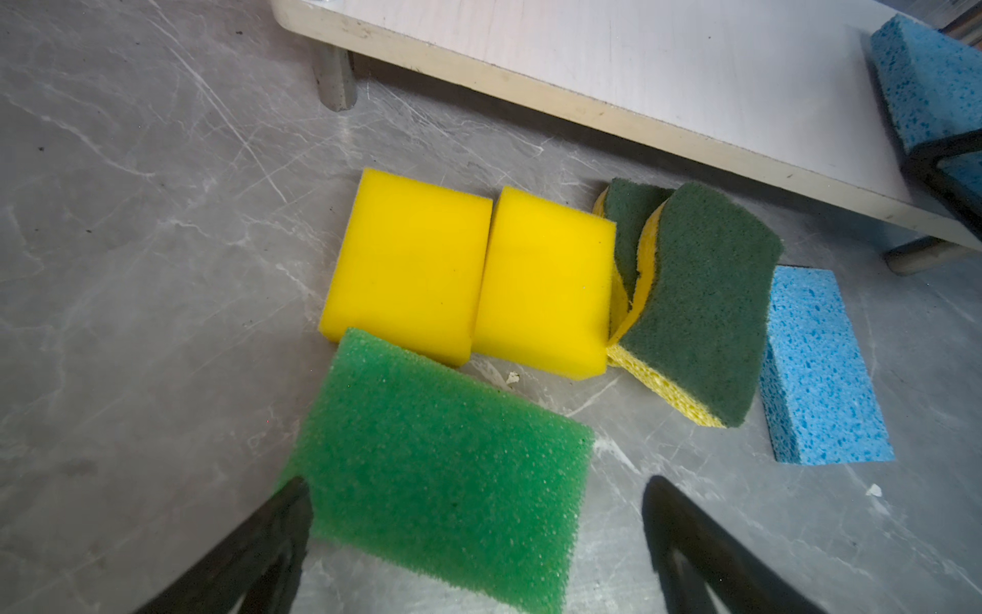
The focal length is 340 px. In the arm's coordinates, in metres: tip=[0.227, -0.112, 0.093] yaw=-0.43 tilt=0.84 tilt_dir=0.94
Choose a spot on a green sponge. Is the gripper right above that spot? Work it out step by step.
Green sponge: at (445, 472)
Spot straight below the gripper: (451, 482)
Offset right in the picture ≈ -0.003 m
Offset up in the picture ≈ 0.003 m
Picture right, in the arm's axes = (cos(yaw), sin(yaw)) = (cos(-0.43), sin(-0.43)) = (0.909, -0.417)
Picture up, in the arm's axes = (-sin(yaw), cos(yaw)) = (0.417, 0.909)
Move = offset right × picture right + offset up × picture up = -0.003 × (0.909, -0.417) + 0.003 × (0.417, 0.909) = (-0.001, 0.004) m
New position = tip + move = (0.227, -0.112) + (-0.001, 0.004) = (0.226, -0.108) m
Length of the move = √((-0.001)² + 0.004²) = 0.004 m
Lined up (within 0.02 m)? 0.004 < 0.02, so yes
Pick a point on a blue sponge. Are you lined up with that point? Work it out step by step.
Blue sponge: at (826, 427)
Spot straight below the gripper: (451, 482)
Offset right in the picture ≈ 0.237 m
Offset up in the picture ≈ 0.020 m
Picture right, in the arm's axes = (cos(yaw), sin(yaw)) = (cos(-0.43), sin(-0.43)) = (0.909, -0.417)
Picture up, in the arm's axes = (-sin(yaw), cos(yaw)) = (0.417, 0.909)
Move = offset right × picture right + offset up × picture up = 0.237 × (0.909, -0.417) + 0.020 × (0.417, 0.909) = (0.224, -0.081) m
New position = tip + move = (0.227, -0.112) + (0.224, -0.081) = (0.451, -0.193) m
Length of the move = √(0.224² + (-0.081)²) = 0.238 m
Lined up (within 0.02 m)? 0.238 ≥ 0.02, so no
